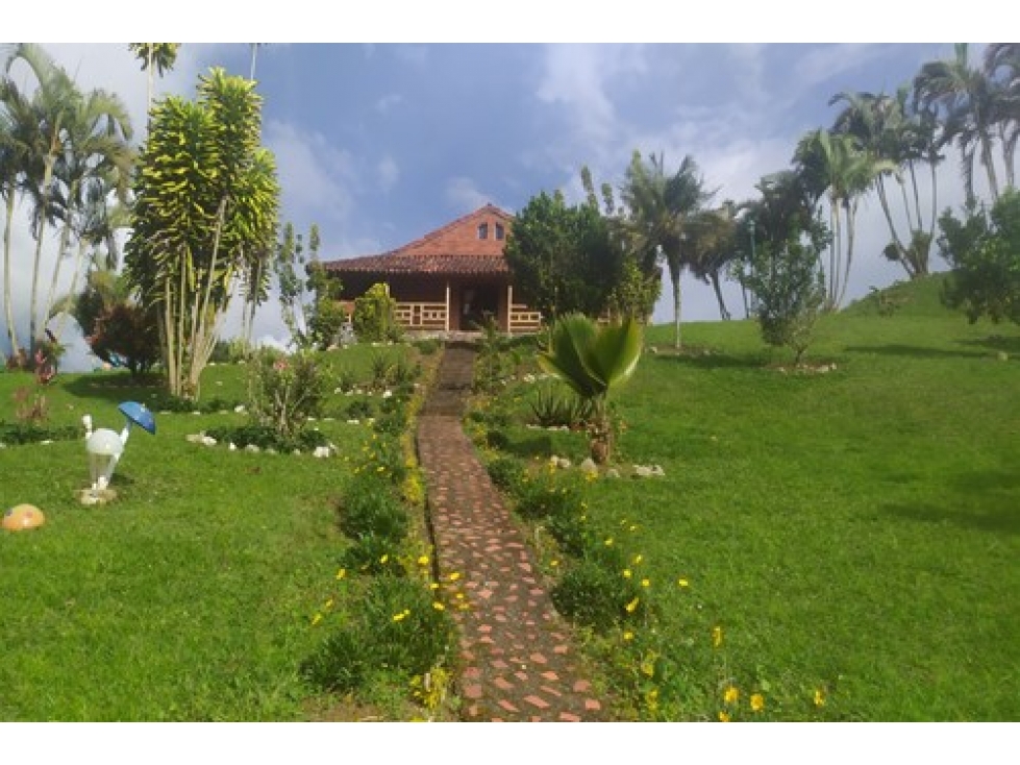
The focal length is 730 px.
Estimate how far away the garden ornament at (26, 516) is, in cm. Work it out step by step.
Endpoints: (2, 519), (44, 515)
True span ~ 39.3 cm
Span in the image = sqrt((44 - 2)**2 + (519 - 515)**2) = 42 px
Distance = focal length * true span / span in the image = 730 * 39.3 / 42 = 683.1 cm
